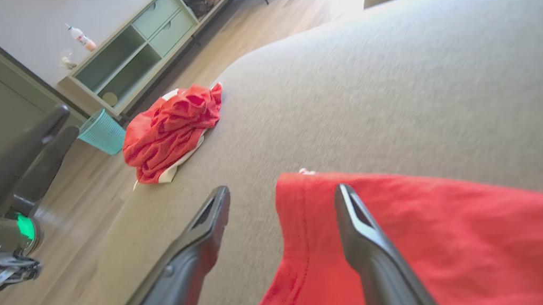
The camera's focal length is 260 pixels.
Is the spot at column 500, row 243 more in the foreground than the spot at column 142, row 132? Yes or no? yes
Could you figure out which of the spot at column 127, row 53 and the spot at column 224, row 215 is farther away? The farther one is the spot at column 127, row 53.
Quick one: depth of the spot at column 249, row 41? Measure in meters. Looks like 1.63 m.
Please compute the straight-line distance between the spot at column 167, row 75 and the spot at column 142, row 132. Measure in meters. Approximately 2.11 m.
I want to know how far the spot at column 167, row 75 is from the camera. Measure in meters. Depth: 2.28 m.
How far is the spot at column 150, row 16 from me, looking through this camera? Measure in meters. Roughly 1.80 m from the viewpoint.
